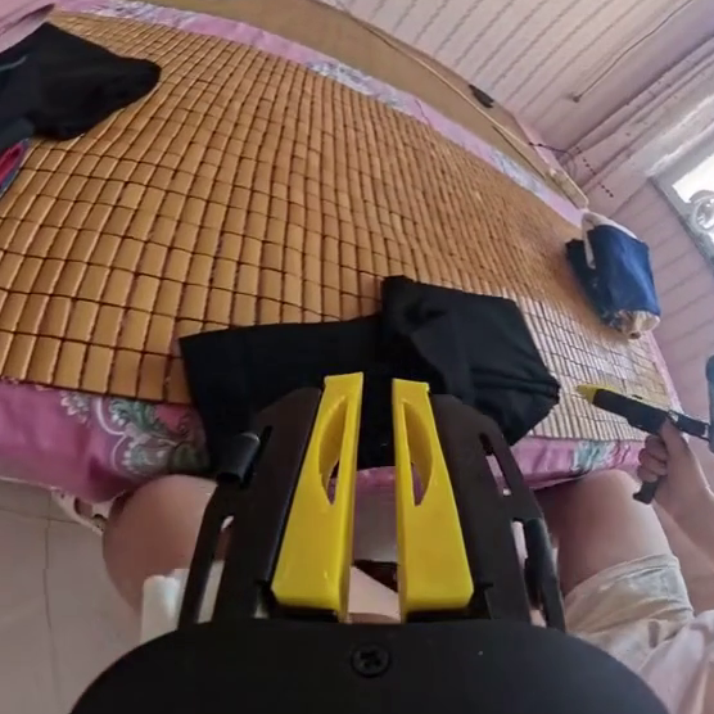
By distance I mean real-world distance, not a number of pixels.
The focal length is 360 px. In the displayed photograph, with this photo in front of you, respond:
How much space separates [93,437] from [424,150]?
3.164 feet

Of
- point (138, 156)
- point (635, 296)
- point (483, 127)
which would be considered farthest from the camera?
point (483, 127)

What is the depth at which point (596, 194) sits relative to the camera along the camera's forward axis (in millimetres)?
2105

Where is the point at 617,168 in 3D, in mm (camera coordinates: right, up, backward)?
(1764, 1339, -1911)

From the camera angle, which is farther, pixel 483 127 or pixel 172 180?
pixel 483 127

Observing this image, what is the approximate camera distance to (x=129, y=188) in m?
0.391

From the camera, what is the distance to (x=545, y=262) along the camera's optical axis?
941 mm

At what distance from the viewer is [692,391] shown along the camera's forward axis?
1.500 meters

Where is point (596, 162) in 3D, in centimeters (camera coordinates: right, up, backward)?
(170.9, 145.2, -206.5)

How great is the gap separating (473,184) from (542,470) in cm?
78.4

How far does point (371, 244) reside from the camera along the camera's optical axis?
0.568 m

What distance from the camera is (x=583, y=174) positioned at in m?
2.152

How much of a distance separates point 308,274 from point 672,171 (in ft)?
9.318

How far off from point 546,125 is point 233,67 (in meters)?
2.465

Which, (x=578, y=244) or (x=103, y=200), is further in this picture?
(x=578, y=244)

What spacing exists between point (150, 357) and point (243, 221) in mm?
229

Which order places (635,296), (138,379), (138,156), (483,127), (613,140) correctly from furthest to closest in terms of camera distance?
(613,140), (483,127), (635,296), (138,156), (138,379)

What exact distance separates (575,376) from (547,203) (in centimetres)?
93.0

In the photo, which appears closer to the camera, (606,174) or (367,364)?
(367,364)

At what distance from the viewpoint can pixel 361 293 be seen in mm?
508

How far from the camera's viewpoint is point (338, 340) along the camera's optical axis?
426 millimetres

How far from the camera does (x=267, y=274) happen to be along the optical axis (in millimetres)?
437

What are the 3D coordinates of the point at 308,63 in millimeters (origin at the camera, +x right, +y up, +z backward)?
(-154, 852, -855)
